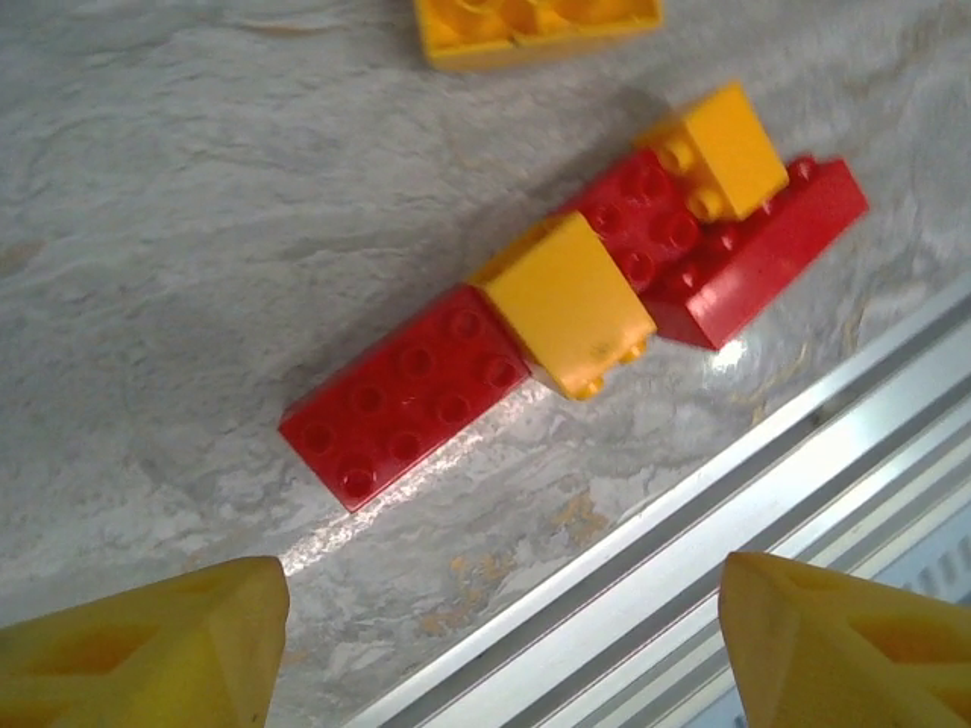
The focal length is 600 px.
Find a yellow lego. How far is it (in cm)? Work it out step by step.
Position in the image: (554, 284)
Opposite edges: (522, 342), (618, 270)
Size in the image = √((618 - 522)² + (342 - 270)²) = 120 px
Actual size ≈ 3.2 cm
Depth = focal length · actual size / size in the image = 600 · 3.2 / 120 = 16.0 cm
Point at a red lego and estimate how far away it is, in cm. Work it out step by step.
Position in the image: (440, 370)
Opposite edges: (370, 350), (441, 445)
Size in the image = √((441 - 370)² + (445 - 350)²) = 119 px
Actual size ≈ 3.2 cm
Depth = focal length · actual size / size in the image = 600 · 3.2 / 119 = 16.1 cm
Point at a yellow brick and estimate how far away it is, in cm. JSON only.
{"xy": [466, 34], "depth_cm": 14.7}
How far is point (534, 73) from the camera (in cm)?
17.3
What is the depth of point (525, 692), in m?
0.210
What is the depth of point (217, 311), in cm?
16.3
